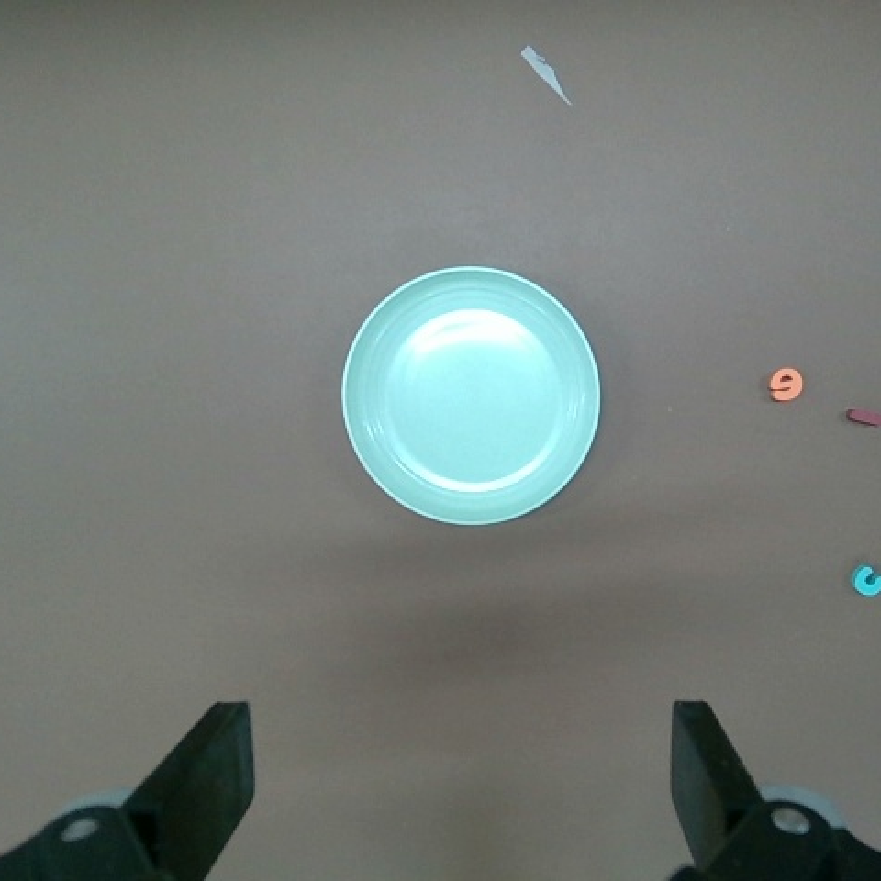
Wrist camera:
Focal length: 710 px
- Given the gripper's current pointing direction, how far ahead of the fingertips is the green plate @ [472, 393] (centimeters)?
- Approx. 40.6 cm.
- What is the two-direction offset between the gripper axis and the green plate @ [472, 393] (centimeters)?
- 1.9 cm to the left and 7.0 cm up.
